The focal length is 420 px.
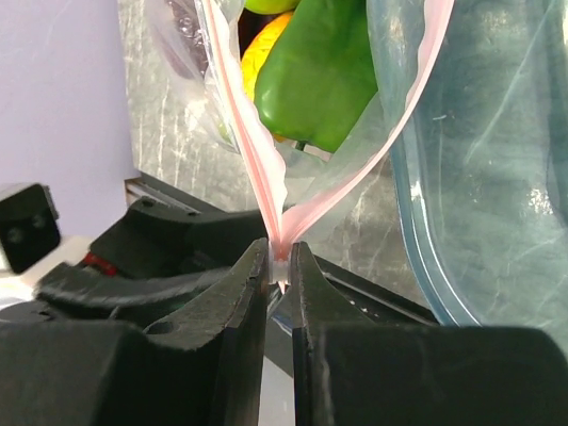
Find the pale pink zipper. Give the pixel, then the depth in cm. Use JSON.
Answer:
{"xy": [255, 149], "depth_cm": 14.4}

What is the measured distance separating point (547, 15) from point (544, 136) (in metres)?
0.059

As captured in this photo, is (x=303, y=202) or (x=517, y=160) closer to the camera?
(x=303, y=202)

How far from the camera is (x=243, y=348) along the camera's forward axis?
0.291 feet

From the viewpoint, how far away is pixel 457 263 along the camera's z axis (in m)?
0.262

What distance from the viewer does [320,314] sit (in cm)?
8.4

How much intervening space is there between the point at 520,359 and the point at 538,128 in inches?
8.51

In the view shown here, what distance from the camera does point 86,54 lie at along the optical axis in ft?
2.184

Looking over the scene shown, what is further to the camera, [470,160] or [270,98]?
[470,160]

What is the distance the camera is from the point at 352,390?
31 mm

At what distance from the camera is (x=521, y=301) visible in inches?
9.19

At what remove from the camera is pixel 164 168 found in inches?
24.28

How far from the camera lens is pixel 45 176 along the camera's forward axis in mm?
675

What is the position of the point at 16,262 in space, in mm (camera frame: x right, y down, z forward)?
(-143, 26, 227)

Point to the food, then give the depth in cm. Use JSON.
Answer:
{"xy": [319, 64], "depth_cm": 21.2}

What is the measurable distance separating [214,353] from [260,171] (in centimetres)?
9.0

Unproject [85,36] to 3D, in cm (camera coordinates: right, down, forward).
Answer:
(-31.4, -28.0, 65.8)

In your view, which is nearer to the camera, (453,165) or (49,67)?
(453,165)

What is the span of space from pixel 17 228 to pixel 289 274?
0.168 meters
